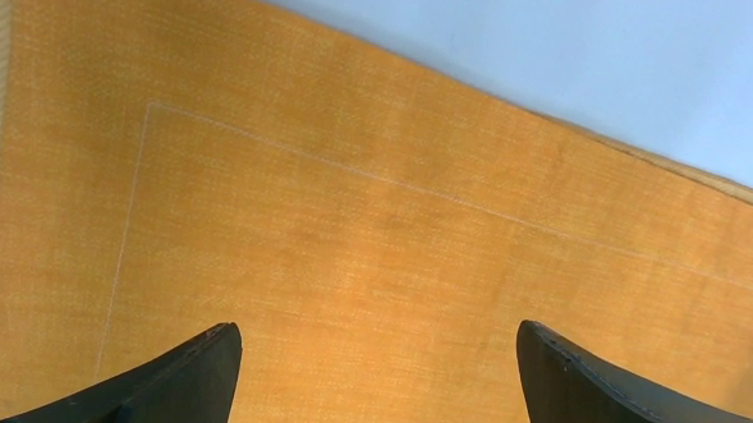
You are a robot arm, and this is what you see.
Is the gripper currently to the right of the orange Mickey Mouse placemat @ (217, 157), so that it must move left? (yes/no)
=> yes
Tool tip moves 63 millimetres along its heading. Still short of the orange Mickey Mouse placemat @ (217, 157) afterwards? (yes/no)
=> yes
